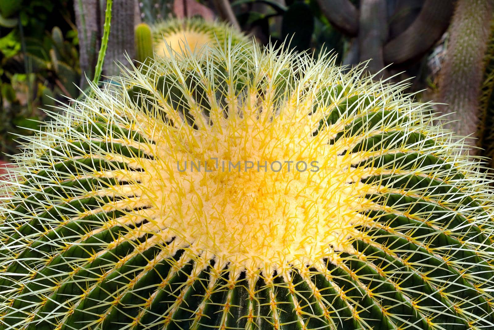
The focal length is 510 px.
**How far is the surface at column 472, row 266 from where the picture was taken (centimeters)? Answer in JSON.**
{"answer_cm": 83.1}

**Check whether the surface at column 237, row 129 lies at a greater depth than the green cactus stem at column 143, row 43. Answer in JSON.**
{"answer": false}

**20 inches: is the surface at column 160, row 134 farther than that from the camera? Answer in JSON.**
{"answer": true}

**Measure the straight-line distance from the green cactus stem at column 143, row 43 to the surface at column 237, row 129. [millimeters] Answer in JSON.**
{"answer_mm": 785}

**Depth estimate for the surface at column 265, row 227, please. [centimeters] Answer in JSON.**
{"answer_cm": 82.2}

